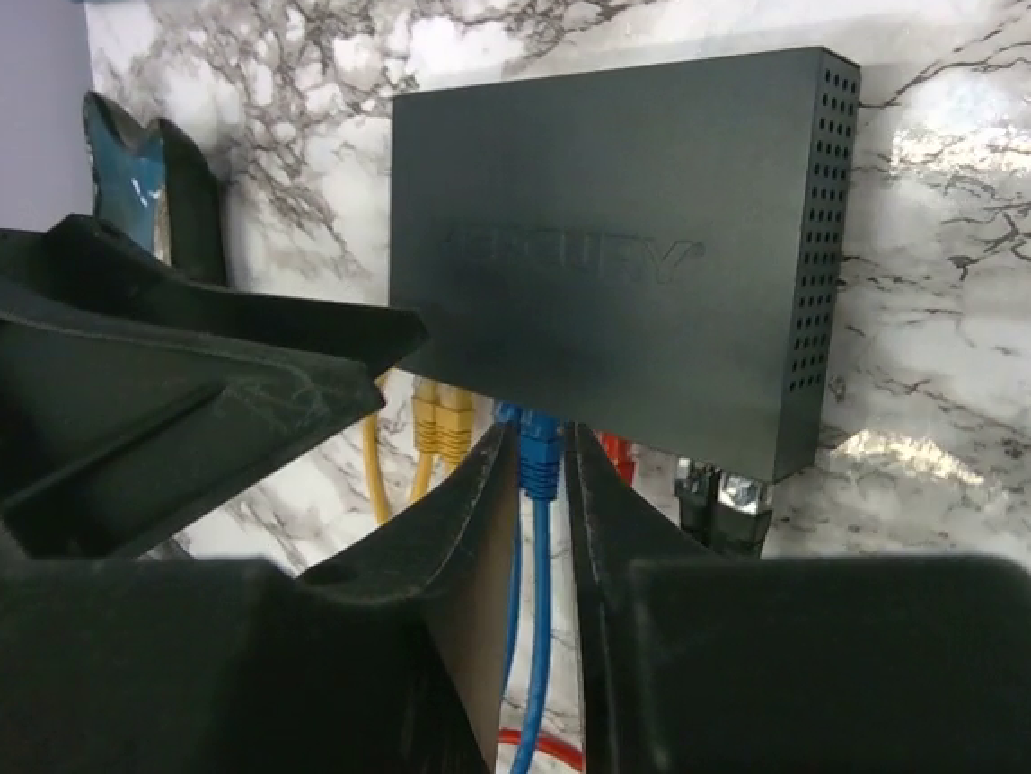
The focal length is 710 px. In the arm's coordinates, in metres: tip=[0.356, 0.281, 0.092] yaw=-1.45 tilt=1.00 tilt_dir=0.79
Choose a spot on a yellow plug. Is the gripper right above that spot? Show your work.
Yellow plug: at (453, 410)
Spot straight below the gripper: (672, 401)
Offset right in the image ~ -0.100 m
Offset up in the image ~ -0.020 m
Image right, in the arm's axes = (cos(yaw), sin(yaw)) = (cos(-1.45), sin(-1.45)) = (0.121, -0.993)
Image up, in the arm's axes = (-sin(yaw), cos(yaw)) = (0.993, 0.121)
Move = offset right * image right + offset up * image up = -0.100 * (0.121, -0.993) + (-0.020) * (0.993, 0.121) = (-0.032, 0.097) m
Goal = tip + move = (0.356, 0.281) + (-0.032, 0.097) = (0.324, 0.378) m
Length of the move = sqrt((-0.032)**2 + 0.097**2) = 0.102 m
Lined up (within 0.02 m)? 0.102 >= 0.02, so no
